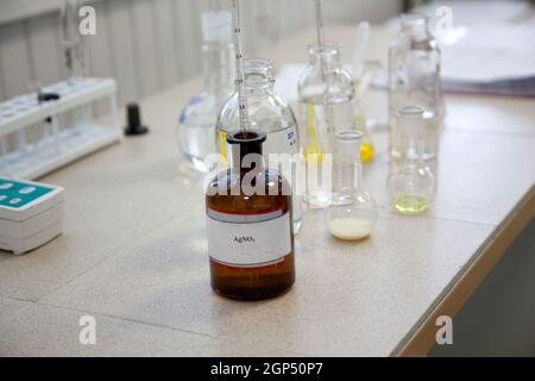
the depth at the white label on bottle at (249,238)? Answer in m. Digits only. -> 1.150
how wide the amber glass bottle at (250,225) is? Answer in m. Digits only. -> 0.071
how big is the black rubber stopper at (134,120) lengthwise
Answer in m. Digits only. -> 0.036
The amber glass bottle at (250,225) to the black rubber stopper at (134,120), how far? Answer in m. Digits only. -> 0.522
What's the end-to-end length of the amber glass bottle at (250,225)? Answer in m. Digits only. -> 0.139
